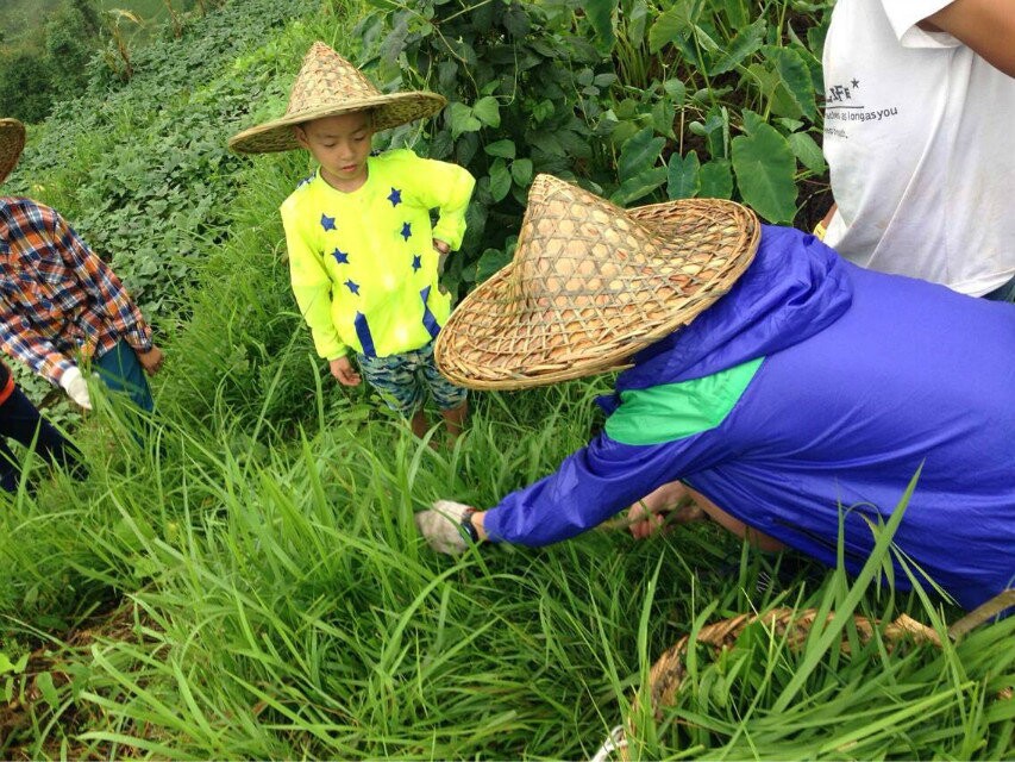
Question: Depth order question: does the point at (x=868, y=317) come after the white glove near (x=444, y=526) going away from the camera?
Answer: no

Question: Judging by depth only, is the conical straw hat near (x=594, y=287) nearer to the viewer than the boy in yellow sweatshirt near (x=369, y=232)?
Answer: yes

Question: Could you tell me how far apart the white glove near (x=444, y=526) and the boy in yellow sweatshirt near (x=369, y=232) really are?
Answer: approx. 63.8 centimetres

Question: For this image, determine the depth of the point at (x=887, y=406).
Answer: approx. 154.1 centimetres

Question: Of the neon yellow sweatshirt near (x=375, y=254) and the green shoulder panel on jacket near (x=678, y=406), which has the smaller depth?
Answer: the green shoulder panel on jacket

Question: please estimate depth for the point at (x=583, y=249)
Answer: approx. 156.3 centimetres

